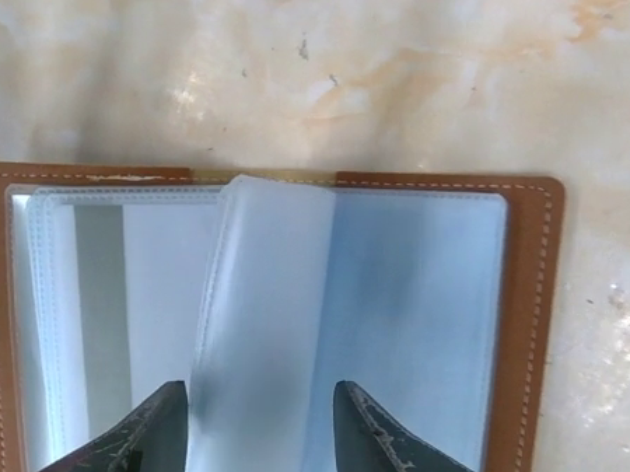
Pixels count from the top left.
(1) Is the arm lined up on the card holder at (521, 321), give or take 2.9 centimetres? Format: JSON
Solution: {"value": false}
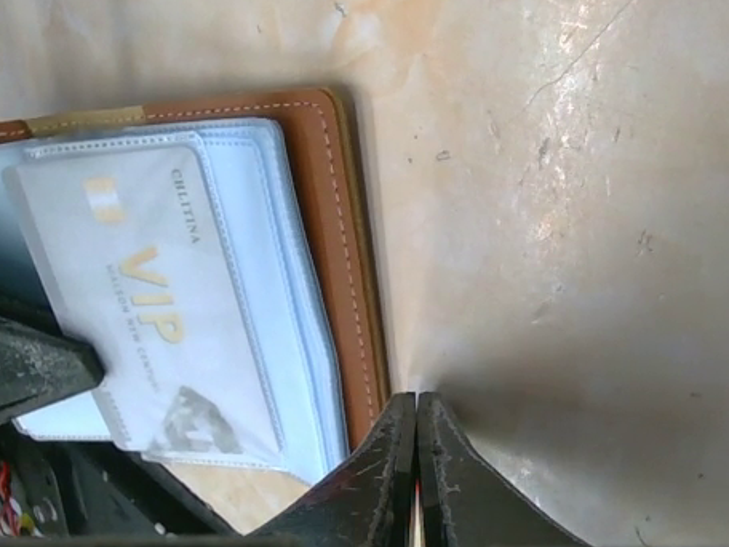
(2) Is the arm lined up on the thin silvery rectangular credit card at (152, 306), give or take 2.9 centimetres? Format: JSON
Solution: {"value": false}
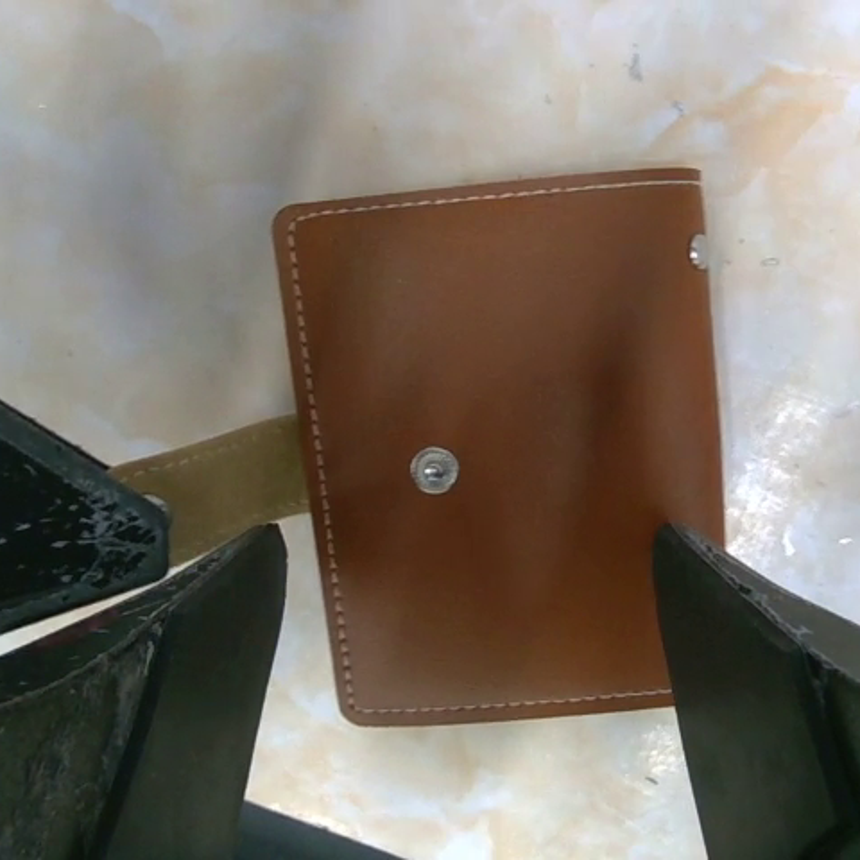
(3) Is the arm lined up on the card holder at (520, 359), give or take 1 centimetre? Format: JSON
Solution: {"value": false}
